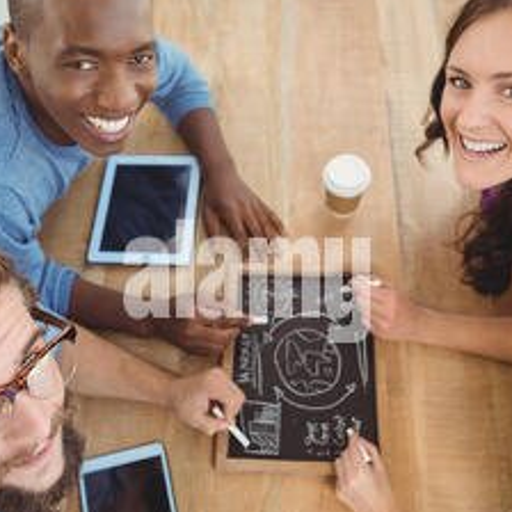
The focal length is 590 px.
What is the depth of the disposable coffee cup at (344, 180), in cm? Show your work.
Edge pixels: (346, 153), (346, 216)
Physical size ≈ 12.6 cm
Apparent size = 216 - 153 = 63 px
Depth = focal length · physical size / apparent size = 590 · 12.6 / 63 = 118.0 cm
